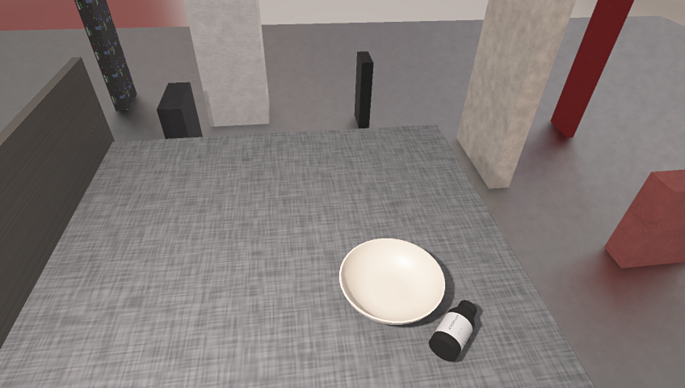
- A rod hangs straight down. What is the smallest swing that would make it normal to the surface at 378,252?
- 51 degrees
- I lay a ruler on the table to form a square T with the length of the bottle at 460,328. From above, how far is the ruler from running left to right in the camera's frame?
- 36 degrees
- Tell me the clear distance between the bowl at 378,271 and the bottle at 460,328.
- 1.9 centimetres
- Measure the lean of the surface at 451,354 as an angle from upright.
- 1 degree
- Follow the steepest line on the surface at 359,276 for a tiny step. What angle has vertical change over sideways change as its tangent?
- 33 degrees
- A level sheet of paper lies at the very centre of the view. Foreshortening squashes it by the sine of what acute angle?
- 40 degrees
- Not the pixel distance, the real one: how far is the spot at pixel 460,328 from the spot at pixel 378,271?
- 18.6 centimetres
